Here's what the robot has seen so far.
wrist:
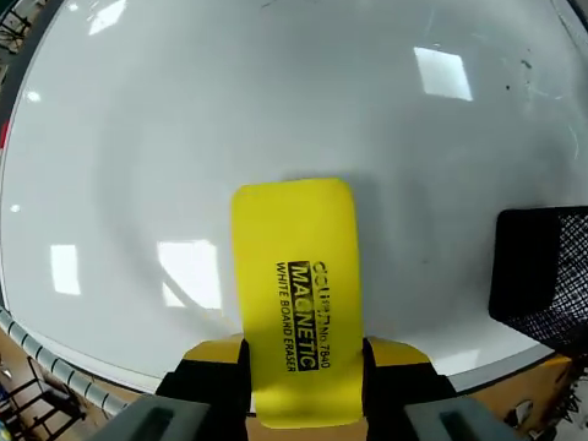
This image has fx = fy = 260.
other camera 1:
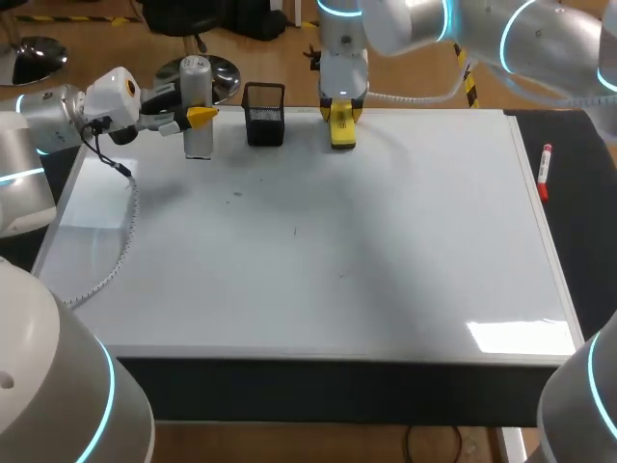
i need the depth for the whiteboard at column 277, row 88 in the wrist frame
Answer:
Maybe 13.3 cm.
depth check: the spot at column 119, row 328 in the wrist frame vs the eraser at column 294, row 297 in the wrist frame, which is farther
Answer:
It would be the spot at column 119, row 328 in the wrist frame.
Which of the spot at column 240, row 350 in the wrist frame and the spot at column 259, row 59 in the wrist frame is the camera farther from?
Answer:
Looks like the spot at column 259, row 59 in the wrist frame.
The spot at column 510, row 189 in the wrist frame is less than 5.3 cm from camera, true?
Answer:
no
